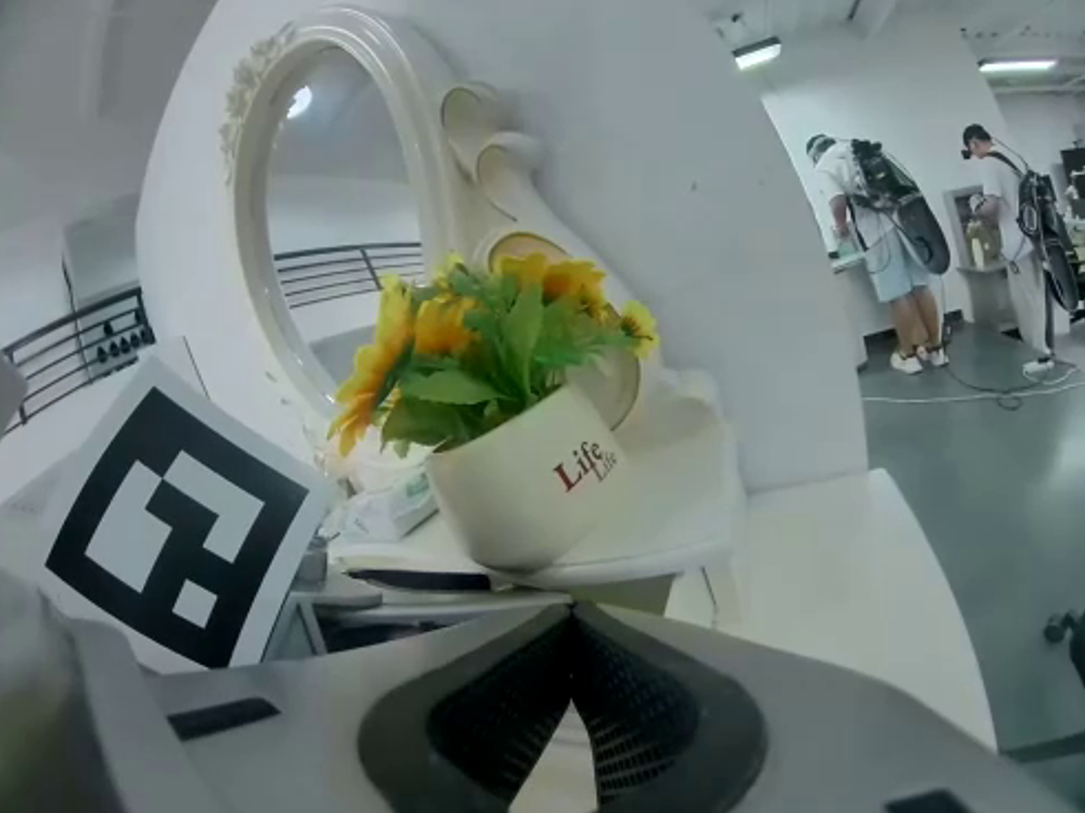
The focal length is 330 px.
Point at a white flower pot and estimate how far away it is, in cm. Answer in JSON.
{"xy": [522, 491], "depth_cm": 16.6}
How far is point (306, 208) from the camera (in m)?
2.981
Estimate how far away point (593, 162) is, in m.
0.215
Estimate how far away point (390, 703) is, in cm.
4.9
